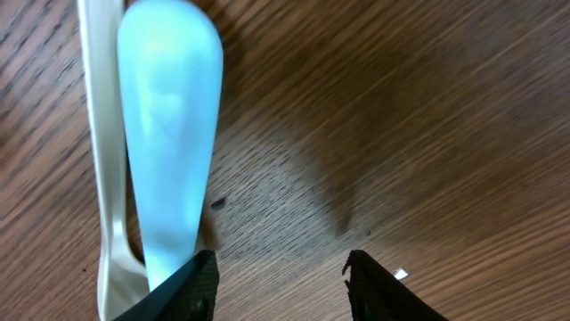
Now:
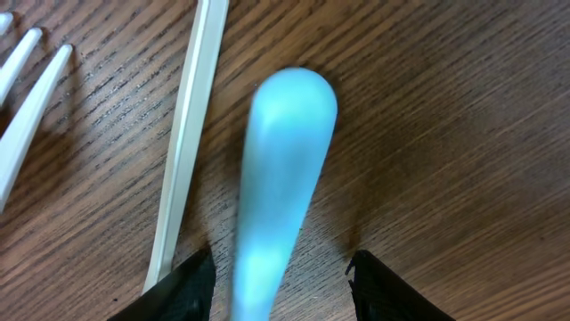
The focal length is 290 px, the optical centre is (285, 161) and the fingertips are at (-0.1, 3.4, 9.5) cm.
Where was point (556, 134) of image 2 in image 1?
[542, 67]
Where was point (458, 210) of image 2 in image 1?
[432, 161]
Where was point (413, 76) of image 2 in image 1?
[365, 7]
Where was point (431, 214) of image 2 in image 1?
[402, 166]
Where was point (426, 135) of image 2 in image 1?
[388, 78]
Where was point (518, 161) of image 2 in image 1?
[499, 102]
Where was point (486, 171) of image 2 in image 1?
[462, 116]
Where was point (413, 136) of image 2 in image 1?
[374, 80]
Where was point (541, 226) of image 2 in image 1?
[524, 172]
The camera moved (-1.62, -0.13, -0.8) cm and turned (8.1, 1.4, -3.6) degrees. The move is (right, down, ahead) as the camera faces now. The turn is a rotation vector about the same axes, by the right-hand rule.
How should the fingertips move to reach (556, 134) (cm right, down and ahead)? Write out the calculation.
Match in image 1: (542, 67)
Lens distortion: small
Corrected for the turn = (542, 67) rotated by (-8.1, -1.4, 3.6) degrees = (526, 127)
Parallax in x = 526 - 556 = -30 px
Pixels from centre = 526 - 285 = 241 px
Depth = (focal length * move right - pixels from centre * move ahead) / parallax = (290 * (-1.62) - 241 * (-0.8)) / (-30) = (-469.8 - (-192.8)) / (-30) = -277 / (-30) = 9.2 cm
Right of the camera = (x - centre x) * depth / focal length = (556 - 285) * 9.2 / 290 = 8.6 cm
Down from the camera = (y - centre y) * depth / focal length = (134 - 161) * 9.2 / 290 = -0.9 cm
Offset = (right, down, depth) - fingertips = (8.6, -0.9, 9.2) - (-0.1, 3.4, 9.5) = (8.7, -4.3, -0.3) cm
Between the fingers? no
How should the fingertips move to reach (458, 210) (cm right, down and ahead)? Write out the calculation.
Match in image 1: (432, 161)
Lens distortion: small
Corrected for the turn = (432, 161) rotated by (-8.1, -1.4, 3.6) degrees = (423, 211)
Parallax in x = 423 - 458 = -35 px
Pixels from centre = 423 - 285 = 138 px
Depth = (focal length * move right - pixels from centre * move ahead) / parallax = (290 * (-1.62) - 138 * (-0.8)) / (-35) = (-469.8 - (-110.4)) / (-35) = -359.4 / (-35) = 10.3 cm
Right of the camera = (x - centre x) * depth / focal length = (458 - 285) * 10.3 / 290 = 6.1 cm
Down from the camera = (y - centre y) * depth / focal length = (210 - 161) * 10.3 / 290 = 1.7 cm
Offset = (right, down, depth) - fingertips = (6.1, 1.7, 10.3) - (-0.1, 3.4, 9.5) = (6.2, -1.7, 0.8) cm
Between the fingers? no
